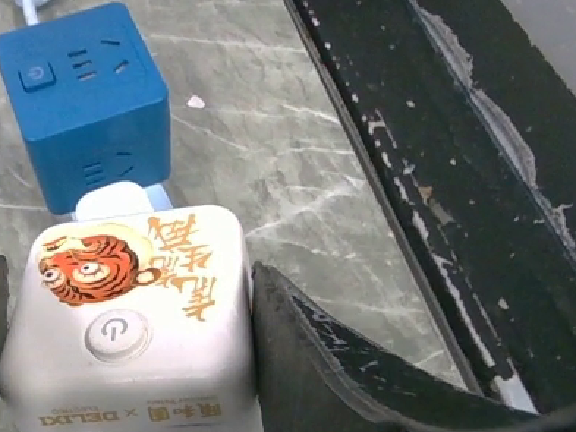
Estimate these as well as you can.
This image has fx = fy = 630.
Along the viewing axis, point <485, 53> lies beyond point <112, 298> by 25 cm.
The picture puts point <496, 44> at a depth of 39 cm.
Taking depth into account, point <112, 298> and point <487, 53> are 31 cm apart.
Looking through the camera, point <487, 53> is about 39 cm away.
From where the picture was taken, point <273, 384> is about 12 cm away.
